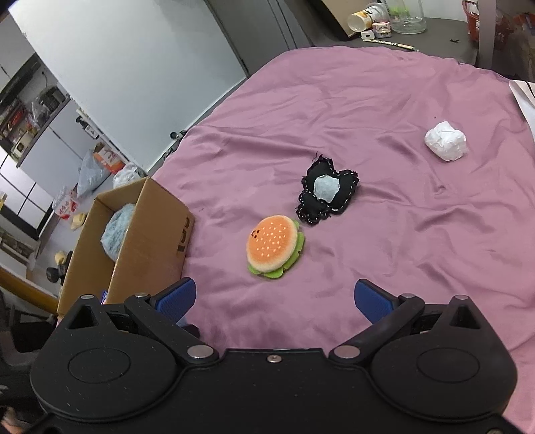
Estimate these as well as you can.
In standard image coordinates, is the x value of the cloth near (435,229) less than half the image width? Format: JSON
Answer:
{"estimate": "no"}
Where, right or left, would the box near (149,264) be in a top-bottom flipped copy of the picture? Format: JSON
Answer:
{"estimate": "left"}
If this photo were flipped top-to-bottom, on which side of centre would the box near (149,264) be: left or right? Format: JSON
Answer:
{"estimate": "left"}
